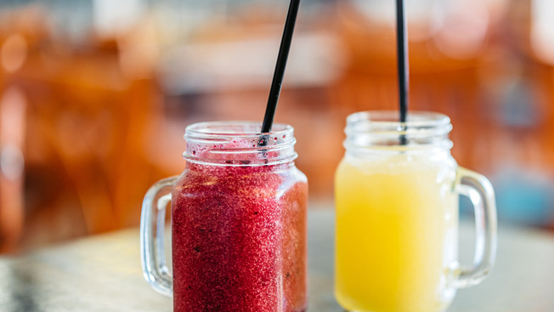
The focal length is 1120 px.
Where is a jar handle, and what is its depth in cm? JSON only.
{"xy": [483, 225], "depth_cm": 77.0}
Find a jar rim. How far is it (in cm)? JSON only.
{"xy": [239, 144], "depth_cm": 66.7}
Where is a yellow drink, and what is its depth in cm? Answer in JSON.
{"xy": [395, 235], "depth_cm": 71.8}
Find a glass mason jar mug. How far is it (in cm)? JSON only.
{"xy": [232, 235], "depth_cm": 65.6}
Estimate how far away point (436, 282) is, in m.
0.732
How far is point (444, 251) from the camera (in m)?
0.737
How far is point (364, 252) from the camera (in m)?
0.727
